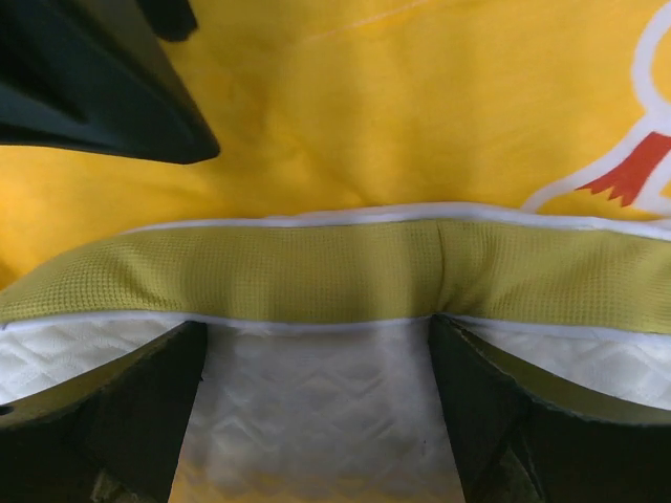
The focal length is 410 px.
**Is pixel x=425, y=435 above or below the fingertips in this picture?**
below

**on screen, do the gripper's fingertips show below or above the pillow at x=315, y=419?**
above

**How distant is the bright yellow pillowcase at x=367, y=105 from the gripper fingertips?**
approximately 7.8 cm

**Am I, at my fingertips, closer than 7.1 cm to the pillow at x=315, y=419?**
yes

